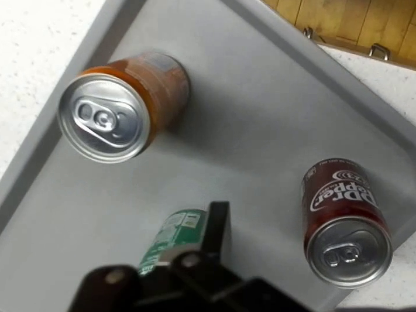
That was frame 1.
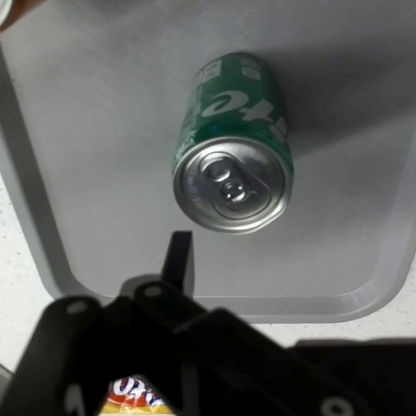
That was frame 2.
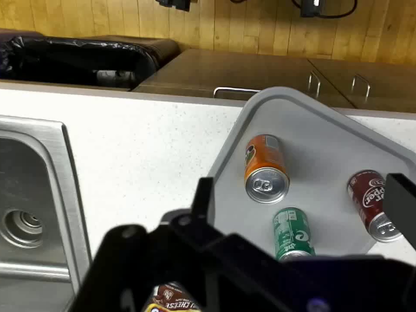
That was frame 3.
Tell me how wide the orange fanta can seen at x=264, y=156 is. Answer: 2.0 inches.
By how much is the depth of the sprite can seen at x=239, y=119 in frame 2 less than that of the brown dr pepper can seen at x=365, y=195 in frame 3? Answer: 9.8 inches.
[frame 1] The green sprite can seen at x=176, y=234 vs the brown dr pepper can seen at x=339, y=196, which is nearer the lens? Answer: The brown dr pepper can.
